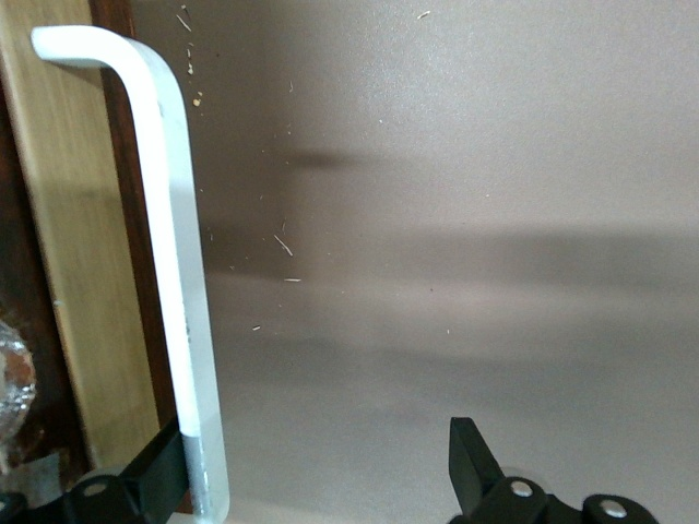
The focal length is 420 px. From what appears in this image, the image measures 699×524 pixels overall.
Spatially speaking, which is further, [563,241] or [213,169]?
[213,169]

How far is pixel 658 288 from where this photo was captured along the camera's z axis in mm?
221

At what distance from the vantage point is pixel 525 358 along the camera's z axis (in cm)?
25.0

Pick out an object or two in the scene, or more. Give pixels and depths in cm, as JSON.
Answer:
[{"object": "bar", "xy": [176, 274], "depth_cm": 11.9}]

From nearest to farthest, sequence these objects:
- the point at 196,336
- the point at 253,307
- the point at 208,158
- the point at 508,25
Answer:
the point at 196,336, the point at 508,25, the point at 208,158, the point at 253,307

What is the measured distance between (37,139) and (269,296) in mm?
175

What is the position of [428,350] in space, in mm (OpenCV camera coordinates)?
(47, 53, 266)

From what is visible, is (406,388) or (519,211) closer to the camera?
(519,211)

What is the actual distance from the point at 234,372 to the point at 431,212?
185 millimetres

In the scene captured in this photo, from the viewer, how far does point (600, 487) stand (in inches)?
10.25

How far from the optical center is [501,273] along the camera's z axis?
240 mm

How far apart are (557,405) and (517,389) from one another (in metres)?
0.025

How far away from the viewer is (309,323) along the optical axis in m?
0.282

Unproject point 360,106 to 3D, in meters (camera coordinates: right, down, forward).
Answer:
(0.004, -0.089, 0.235)

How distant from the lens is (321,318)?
10.98 inches

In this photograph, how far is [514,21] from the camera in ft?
0.671

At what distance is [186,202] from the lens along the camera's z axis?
0.120m

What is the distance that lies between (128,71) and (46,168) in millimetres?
43
